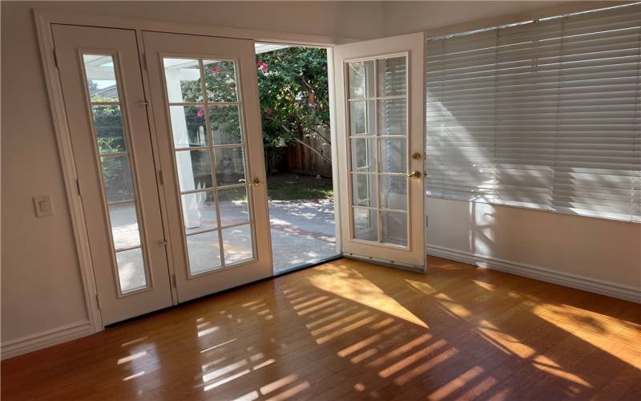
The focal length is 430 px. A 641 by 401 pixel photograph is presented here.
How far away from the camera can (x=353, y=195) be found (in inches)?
159

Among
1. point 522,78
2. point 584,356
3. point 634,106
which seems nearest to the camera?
point 584,356

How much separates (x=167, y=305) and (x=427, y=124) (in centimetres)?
278

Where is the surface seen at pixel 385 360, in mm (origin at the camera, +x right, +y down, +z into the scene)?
(374, 916, 2439)

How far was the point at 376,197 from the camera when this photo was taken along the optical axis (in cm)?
387

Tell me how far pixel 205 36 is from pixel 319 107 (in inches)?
161

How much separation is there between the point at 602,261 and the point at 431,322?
1408mm

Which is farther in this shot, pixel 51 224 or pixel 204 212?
pixel 204 212

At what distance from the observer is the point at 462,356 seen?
8.02 ft

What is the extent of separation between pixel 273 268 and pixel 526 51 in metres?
2.79

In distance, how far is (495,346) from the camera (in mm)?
2531

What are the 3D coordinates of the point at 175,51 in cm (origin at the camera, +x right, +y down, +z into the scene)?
(-103, -106, 304)

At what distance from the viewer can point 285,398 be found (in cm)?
215

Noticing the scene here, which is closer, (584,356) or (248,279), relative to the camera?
(584,356)

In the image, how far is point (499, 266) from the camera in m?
3.70

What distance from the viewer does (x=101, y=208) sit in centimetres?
289

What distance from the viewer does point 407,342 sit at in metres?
2.63

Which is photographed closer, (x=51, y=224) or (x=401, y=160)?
(x=51, y=224)

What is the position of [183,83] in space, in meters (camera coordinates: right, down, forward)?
(-1.00, -0.86, 3.12)

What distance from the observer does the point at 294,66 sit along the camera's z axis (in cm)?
666

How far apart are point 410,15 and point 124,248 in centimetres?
317

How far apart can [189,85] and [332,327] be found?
202cm

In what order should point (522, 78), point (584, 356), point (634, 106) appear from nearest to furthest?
point (584, 356) < point (634, 106) < point (522, 78)
